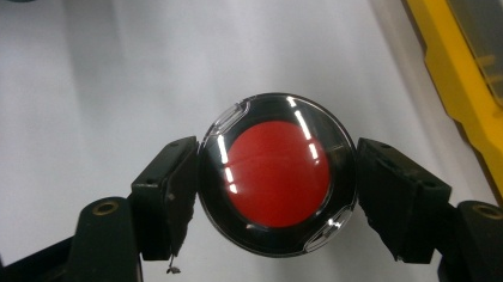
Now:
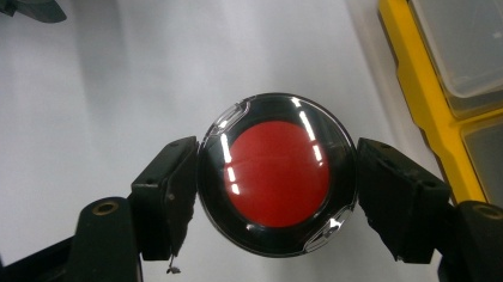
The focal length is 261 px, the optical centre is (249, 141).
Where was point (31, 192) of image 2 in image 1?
[18, 205]
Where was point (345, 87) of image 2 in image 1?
[366, 77]
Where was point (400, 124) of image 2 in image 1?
[431, 117]
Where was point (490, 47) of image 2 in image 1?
out of view
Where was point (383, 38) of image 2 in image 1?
[407, 21]
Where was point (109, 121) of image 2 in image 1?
[103, 123]
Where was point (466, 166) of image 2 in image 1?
out of view
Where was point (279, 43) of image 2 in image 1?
[289, 31]
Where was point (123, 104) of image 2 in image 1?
[118, 104]
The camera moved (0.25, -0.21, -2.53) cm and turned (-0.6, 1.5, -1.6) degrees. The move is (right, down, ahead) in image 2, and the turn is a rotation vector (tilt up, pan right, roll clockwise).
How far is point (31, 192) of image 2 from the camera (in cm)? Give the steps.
In image 1: (18, 205)
Lens distortion: small
With the camera's turn undone = (18, 205) rotated by (0.6, -1.5, 1.6) degrees = (4, 197)
Shift in x = 4 - 31 = -27 px
Pixels from centre = 4 - 249 = -245 px
Depth = (focal length × move right - pixels from centre × move ahead) / shift = (261 × 0.25 - (-245) × (-2.53)) / (-27) = (65.25 - 619.85) / (-27) = -554.6 / (-27) = 20.5 cm
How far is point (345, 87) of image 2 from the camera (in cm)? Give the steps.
In image 1: (366, 77)
Lens distortion: small
With the camera's turn undone = (366, 77) rotated by (0.6, -1.5, 1.6) degrees = (360, 78)
Shift in x = 360 - 345 = 15 px
Pixels from centre = 360 - 249 = 111 px
Depth = (focal length × move right - pixels from centre × move ahead) / shift = (261 × 0.25 - 111 × (-2.53)) / 15 = (65.25 - (-280.83)) / 15 = 346.08 / 15 = 23.1 cm
